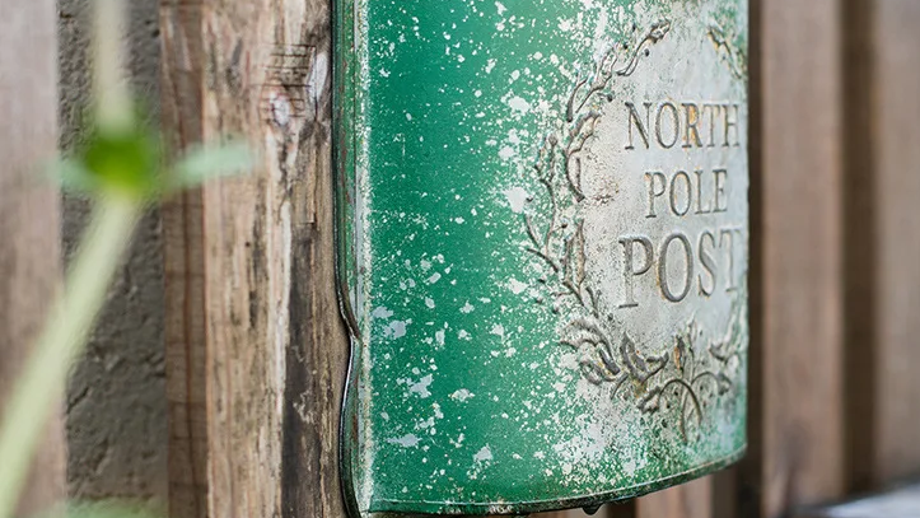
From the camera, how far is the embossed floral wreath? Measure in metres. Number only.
0.801
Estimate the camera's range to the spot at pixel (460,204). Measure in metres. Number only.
0.790
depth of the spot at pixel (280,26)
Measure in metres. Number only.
0.769
